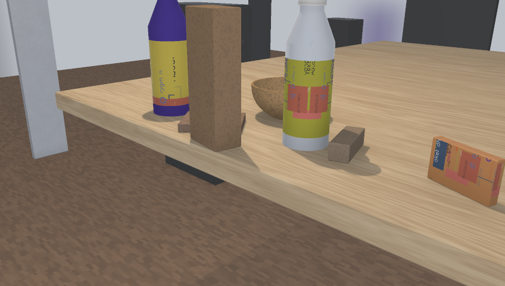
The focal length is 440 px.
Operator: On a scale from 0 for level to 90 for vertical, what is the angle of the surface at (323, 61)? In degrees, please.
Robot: 89
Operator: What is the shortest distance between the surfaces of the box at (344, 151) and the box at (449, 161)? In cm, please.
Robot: 7.7
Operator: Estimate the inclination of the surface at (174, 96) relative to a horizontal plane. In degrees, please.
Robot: 90
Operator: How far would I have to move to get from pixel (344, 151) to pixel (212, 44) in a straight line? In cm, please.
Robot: 17.4
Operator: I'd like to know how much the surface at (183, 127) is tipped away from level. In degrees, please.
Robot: 88
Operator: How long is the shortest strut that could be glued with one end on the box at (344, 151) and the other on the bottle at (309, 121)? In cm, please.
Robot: 1.4
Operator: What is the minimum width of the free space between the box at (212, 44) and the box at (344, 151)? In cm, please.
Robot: 10.1
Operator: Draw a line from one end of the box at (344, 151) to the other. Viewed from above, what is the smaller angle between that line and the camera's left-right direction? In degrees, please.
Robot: 64
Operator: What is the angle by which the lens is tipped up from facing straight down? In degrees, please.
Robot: 70
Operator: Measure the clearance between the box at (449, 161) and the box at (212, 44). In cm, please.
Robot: 20.1
